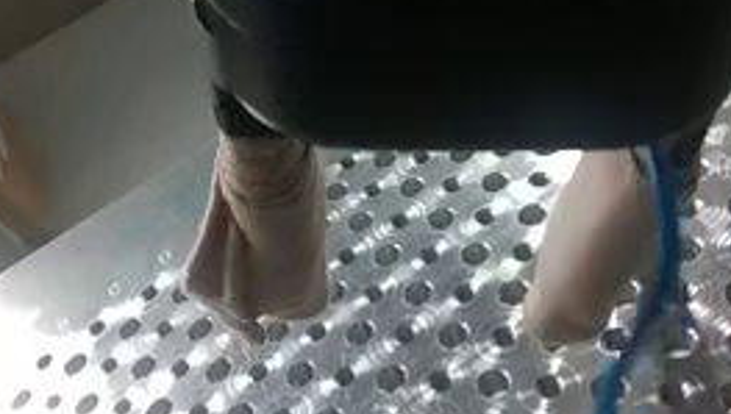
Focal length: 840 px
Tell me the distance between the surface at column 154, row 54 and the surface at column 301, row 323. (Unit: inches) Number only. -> 71.1
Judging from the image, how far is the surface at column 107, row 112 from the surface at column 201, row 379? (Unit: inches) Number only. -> 66.1
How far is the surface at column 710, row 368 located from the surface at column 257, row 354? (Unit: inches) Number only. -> 4.9
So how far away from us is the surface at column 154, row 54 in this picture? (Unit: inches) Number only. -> 76.8
